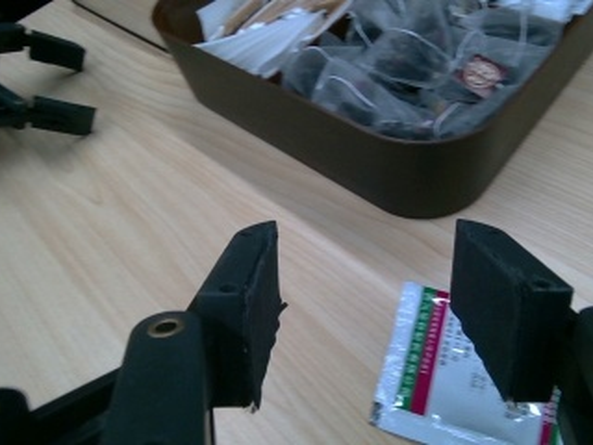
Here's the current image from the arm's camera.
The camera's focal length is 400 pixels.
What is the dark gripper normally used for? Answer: It is used for grasping and picking up objects.
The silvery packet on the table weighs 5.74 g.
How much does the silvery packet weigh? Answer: The silvery packet weighs 5.74 g.
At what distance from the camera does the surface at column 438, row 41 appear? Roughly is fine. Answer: Approximately 21cm.
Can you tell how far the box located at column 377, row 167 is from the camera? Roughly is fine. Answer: Approximately 20cm.
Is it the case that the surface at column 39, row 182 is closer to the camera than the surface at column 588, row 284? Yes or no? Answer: No.
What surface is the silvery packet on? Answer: It is lying on a light wood-grain surface.
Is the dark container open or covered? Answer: Open at the top
